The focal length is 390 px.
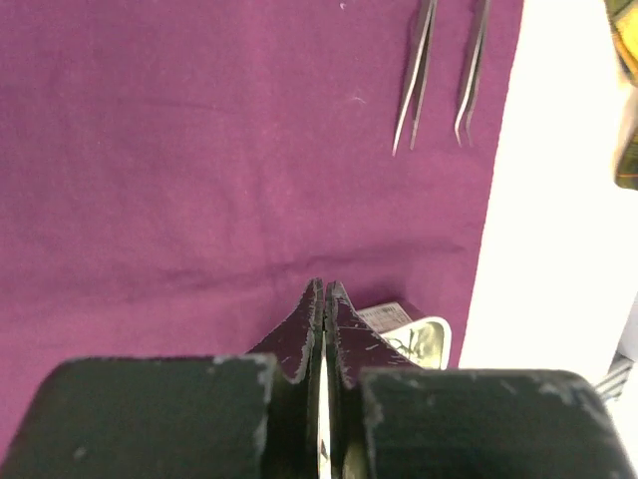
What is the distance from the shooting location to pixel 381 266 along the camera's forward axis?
314mm

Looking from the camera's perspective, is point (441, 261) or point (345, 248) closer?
point (345, 248)

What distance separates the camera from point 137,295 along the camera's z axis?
236mm

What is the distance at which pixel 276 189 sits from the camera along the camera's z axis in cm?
24.9

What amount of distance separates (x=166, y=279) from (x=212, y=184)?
6.7cm

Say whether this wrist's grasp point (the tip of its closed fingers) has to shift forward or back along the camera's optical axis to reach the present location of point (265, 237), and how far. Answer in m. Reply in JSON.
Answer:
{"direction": "forward", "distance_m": 0.110}

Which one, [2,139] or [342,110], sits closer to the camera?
[2,139]

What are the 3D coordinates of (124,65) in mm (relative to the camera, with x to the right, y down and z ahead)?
(-98, -86, 189)

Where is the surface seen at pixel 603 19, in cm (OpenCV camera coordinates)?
(23.6, -18.6, 32.5)

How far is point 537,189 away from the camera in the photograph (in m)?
0.372

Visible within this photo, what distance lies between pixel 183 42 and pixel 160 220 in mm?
96

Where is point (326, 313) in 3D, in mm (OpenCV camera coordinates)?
(1, 21, 109)

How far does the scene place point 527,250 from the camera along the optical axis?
403mm

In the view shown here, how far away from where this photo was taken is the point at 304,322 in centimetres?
9.9

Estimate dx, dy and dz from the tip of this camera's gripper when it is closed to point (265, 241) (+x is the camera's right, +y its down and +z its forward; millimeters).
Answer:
(-40, -18, 111)

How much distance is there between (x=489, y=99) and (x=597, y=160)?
18.6cm

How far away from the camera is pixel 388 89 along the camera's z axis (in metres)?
0.257

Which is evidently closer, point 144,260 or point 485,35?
point 144,260

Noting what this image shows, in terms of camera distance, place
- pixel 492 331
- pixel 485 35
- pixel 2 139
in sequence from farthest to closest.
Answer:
pixel 492 331
pixel 485 35
pixel 2 139

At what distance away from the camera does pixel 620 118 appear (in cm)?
38.8

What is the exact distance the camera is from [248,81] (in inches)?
8.54

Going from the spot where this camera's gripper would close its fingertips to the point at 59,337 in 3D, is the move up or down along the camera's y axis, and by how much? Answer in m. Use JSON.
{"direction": "down", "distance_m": 0.038}

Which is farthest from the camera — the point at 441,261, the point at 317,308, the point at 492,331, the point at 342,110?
the point at 492,331

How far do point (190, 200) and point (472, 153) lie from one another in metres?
0.218

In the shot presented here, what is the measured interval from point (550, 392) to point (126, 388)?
0.036 m

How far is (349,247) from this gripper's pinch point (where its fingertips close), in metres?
0.145

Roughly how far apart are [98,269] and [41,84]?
98 millimetres
